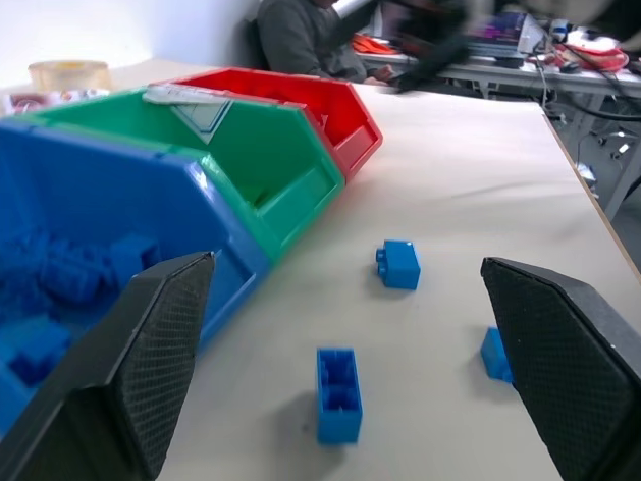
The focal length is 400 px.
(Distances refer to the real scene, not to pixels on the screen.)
> Measure the point at (440,24) to the point at (453,343), straight line.
about 8.7 in
> What is the distance between the camera and the point at (602,455)?
about 2.4 in
> Depth estimate for the point at (68,134), please.
about 8.3 in
> which is deeper the point at (21,324) or the point at (453,343)
the point at (453,343)
> Say the depth of the point at (70,274).
about 8.3 in
